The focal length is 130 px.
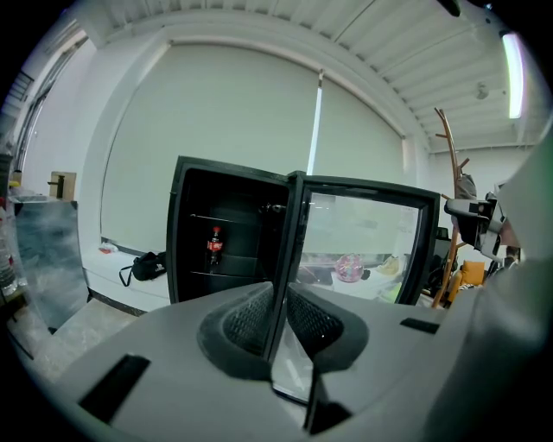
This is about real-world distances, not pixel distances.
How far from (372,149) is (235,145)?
5.017 ft

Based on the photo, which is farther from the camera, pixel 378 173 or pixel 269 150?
pixel 378 173

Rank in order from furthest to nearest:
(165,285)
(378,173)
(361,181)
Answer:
(378,173), (165,285), (361,181)

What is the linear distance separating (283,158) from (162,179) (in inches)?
36.01

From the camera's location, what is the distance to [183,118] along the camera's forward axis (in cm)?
70.4

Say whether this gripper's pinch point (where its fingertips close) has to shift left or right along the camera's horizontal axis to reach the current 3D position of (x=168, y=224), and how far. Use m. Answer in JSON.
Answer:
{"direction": "left", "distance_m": 0.322}

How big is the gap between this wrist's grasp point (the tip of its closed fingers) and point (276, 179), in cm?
32.9

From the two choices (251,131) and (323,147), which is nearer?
(251,131)

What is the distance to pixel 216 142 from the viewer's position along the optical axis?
0.809 metres

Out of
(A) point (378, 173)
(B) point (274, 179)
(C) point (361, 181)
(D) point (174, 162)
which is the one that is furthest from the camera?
(A) point (378, 173)

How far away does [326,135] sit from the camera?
3.455 feet

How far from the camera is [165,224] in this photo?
76.8 cm

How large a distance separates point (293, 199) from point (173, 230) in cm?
35.8

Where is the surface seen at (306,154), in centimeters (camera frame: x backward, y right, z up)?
(-101.7, 23.7, 53.0)

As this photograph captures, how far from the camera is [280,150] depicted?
952 millimetres

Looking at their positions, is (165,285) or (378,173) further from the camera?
(378,173)

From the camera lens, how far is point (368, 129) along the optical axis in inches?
47.84

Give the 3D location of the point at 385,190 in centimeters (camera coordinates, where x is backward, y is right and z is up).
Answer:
(-26.7, 26.8, 6.9)

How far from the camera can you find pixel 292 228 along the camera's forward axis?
365mm

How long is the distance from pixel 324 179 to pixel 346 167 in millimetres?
1063

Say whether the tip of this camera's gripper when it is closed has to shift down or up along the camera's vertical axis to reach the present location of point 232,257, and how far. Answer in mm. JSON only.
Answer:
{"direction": "down", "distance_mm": 154}

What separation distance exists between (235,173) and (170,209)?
21.3 cm

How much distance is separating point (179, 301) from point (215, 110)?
1.195 m

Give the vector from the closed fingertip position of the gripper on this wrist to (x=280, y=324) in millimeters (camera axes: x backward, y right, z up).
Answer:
(-291, 1, -337)

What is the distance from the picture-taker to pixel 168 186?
74.9 centimetres

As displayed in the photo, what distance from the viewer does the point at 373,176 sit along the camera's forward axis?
128.8 cm

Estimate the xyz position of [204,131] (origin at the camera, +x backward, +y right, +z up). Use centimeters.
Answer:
(-77.1, -53.4, 62.9)
